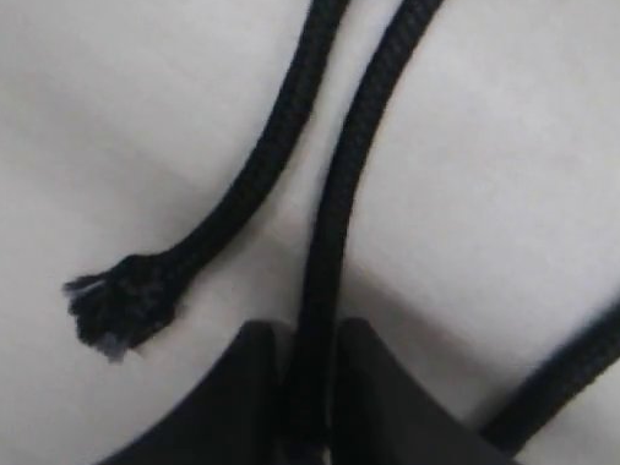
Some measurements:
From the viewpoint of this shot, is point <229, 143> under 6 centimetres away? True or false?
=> False
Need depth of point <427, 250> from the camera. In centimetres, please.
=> Point <427, 250> has a depth from the camera of 12.2 centimetres.
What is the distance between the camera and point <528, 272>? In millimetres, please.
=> Point <528, 272> sits 121 millimetres from the camera.
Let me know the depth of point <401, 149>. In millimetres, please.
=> Seen from the camera, point <401, 149> lies at a depth of 119 millimetres.
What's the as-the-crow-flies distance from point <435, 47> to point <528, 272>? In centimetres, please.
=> Going straight from point <435, 47> to point <528, 272> covers 4.7 centimetres.
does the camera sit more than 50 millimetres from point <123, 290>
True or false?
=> True
